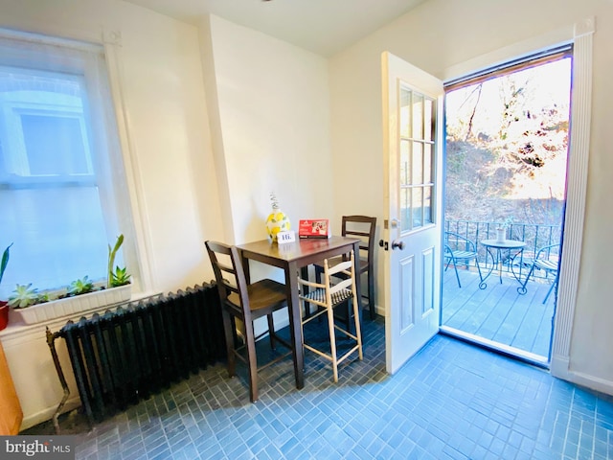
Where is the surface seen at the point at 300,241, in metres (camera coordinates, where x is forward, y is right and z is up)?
(2.12, -0.05, -0.09)

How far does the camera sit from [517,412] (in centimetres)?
145

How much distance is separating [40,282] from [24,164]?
0.72 m

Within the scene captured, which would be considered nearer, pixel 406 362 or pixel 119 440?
pixel 119 440

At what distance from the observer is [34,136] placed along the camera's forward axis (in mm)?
1525

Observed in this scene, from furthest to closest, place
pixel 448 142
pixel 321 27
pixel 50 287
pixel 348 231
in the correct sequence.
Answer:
pixel 448 142 → pixel 348 231 → pixel 321 27 → pixel 50 287

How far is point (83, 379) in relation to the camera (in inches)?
59.0

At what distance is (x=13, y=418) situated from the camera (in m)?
1.39

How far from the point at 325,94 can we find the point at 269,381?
273 cm

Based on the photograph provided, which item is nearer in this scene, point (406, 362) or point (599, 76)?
point (599, 76)

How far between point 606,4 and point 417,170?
3.79 feet

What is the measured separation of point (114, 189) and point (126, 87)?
70 cm

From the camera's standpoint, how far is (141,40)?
1759mm

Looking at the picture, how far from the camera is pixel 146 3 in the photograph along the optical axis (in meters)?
1.70

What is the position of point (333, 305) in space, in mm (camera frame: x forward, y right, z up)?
(1782, 192, -529)

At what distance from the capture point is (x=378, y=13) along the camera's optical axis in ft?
6.49

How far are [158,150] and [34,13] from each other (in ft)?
2.95

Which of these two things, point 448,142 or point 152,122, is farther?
point 448,142

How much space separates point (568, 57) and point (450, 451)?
2.28 m

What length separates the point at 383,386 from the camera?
169 cm

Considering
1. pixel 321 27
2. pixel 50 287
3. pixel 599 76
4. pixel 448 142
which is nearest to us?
pixel 599 76

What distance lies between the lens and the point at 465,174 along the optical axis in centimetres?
389

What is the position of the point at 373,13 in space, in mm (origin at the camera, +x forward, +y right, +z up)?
(1974, 519, 1683)
